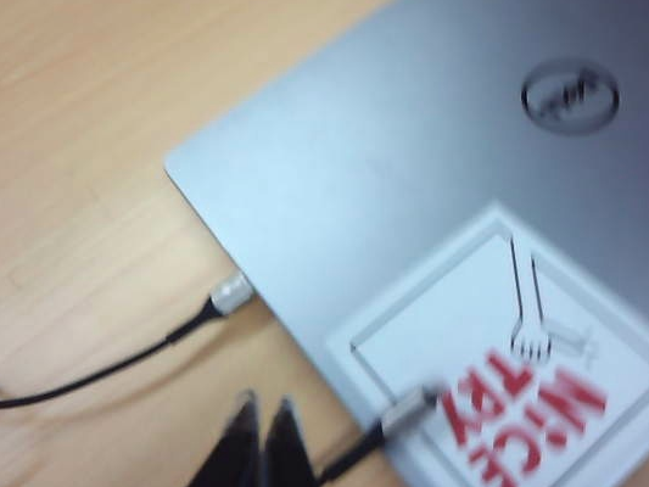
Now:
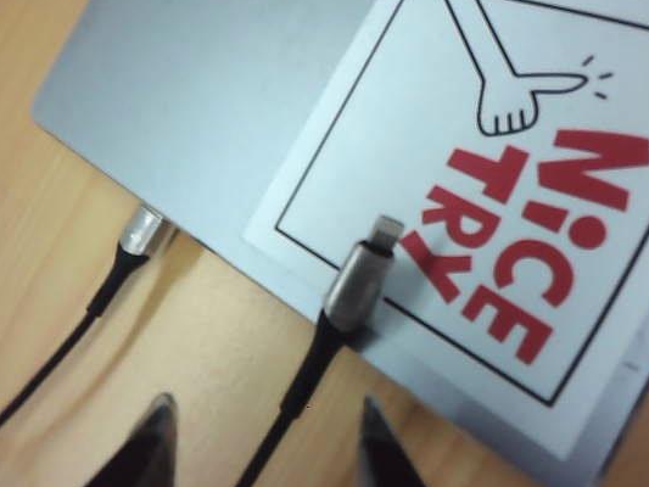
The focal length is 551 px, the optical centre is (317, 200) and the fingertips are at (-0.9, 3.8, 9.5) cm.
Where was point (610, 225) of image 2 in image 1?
[569, 440]
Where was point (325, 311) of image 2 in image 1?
[382, 426]
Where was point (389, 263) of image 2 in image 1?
[431, 410]
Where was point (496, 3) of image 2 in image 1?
[543, 271]
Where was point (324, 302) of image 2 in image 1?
[380, 418]
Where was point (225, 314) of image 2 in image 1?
[271, 381]
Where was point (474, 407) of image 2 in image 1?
out of view
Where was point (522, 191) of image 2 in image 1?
[526, 397]
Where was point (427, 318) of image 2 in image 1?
[445, 452]
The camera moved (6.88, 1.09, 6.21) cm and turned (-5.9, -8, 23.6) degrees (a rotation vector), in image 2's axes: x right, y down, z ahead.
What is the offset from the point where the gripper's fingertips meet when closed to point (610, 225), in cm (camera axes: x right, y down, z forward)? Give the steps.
Same point in image 1: (569, 440)
Lens distortion: small
With the camera's turn undone = (569, 440) rotated by (5.9, 8, -23.6) degrees = (728, 253)
Shift in x = 728 - 610 = 118 px
Pixels from centre = 728 - 317 = 411 px
Depth = (focal length * move right - pixels from centre * move ahead) / shift = (551 * 6.88 - 411 * 6.21) / 118 = (3790.88 - 2552.31) / 118 = 1238.57 / 118 = 10.5 cm
Right of the camera = (x - centre x) * depth / focal length = (610 - 317) * 10.5 / 551 = 5.6 cm
Down from the camera = (y - centre y) * depth / focal length = (225 - 200) * 10.5 / 551 = 0.5 cm
From the fingertips = (right, down, depth) - fingertips = (5.6, 0.5, 10.5) - (-0.9, 3.8, 9.5) = (6.5, -3.3, 1.0) cm
Would closing now pinch that exact spot? no
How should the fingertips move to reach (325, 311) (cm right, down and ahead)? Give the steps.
Same point in image 1: (382, 426)
Lens distortion: small
With the camera's turn undone = (382, 426) rotated by (5.9, 8, -23.6) degrees = (531, 311)
Shift in x = 531 - 325 = 206 px
Pixels from centre = 531 - 317 = 214 px
Depth = (focal length * move right - pixels from centre * move ahead) / shift = (551 * 6.88 - 214 * 6.21) / 206 = (3790.88 - 1328.94) / 206 = 2461.94 / 206 = 12.0 cm
Right of the camera = (x - centre x) * depth / focal length = (325 - 317) * 12.0 / 551 = 0.2 cm
Down from the camera = (y - centre y) * depth / focal length = (311 - 200) * 12.0 / 551 = 2.4 cm
From the fingertips = (right, down, depth) - fingertips = (0.2, 2.4, 12.0) - (-0.9, 3.8, 9.5) = (1.1, -1.4, 2.5) cm
Would closing now pinch that exact spot? no
